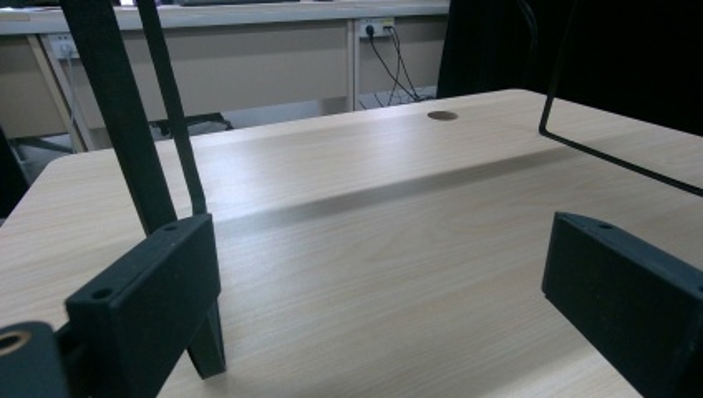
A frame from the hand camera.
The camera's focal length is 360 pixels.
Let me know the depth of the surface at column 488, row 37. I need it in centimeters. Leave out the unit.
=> 142.0
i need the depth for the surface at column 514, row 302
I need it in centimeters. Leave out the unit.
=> 23.0
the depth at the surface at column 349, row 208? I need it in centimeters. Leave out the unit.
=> 34.1
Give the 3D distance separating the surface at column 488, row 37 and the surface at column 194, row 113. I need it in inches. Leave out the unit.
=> 50.1
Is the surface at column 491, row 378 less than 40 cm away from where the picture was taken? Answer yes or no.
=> Yes
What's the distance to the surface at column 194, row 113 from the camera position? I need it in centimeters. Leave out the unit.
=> 157.9
